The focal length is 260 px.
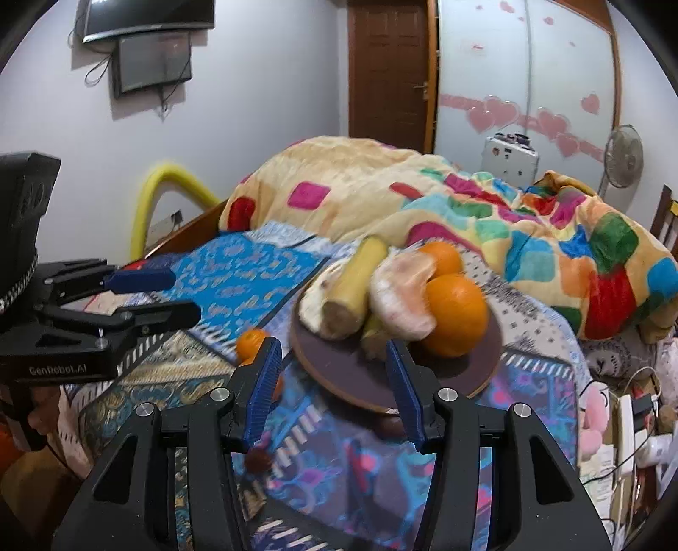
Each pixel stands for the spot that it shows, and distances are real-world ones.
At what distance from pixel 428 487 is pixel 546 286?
1.403ft

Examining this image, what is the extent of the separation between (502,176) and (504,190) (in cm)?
69.6

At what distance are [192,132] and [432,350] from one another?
1.449 m

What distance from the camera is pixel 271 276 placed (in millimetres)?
310

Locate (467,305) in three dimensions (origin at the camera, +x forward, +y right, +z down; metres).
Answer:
(0.168, 0.097, 0.017)

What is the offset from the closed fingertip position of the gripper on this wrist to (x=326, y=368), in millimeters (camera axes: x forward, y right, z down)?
(59, -5, 28)

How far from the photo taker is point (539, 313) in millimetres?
241

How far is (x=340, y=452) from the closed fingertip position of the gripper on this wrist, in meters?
0.080

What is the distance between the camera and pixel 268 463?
0.139 m

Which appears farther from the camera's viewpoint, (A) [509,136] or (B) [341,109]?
(B) [341,109]

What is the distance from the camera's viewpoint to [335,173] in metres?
0.641

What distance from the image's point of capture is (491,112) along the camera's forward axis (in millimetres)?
1299

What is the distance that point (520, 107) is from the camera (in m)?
1.154

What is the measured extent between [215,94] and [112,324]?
1.536 metres

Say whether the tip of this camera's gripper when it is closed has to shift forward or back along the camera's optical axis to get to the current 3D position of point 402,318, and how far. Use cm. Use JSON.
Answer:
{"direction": "forward", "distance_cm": 3.2}

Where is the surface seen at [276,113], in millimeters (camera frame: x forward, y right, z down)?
(1577, -396, -1198)

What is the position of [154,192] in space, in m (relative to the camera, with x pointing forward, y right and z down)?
(0.963, -0.822, -0.412)

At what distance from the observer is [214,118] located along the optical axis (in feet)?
3.763

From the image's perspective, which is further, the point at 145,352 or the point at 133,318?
the point at 145,352

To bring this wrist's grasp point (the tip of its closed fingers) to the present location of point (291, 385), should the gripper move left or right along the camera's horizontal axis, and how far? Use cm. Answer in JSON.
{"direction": "left", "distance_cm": 3.2}

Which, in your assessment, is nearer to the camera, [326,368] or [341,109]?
[326,368]

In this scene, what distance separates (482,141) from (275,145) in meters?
1.518

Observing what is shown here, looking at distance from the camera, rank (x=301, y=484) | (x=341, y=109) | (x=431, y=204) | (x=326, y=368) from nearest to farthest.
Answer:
(x=301, y=484)
(x=326, y=368)
(x=431, y=204)
(x=341, y=109)

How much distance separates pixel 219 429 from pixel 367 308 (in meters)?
0.156

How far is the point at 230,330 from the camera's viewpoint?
0.783 ft

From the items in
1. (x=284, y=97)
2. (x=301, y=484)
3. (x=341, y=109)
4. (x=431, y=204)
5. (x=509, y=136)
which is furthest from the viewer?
(x=341, y=109)

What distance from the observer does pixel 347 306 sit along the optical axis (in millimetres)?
194
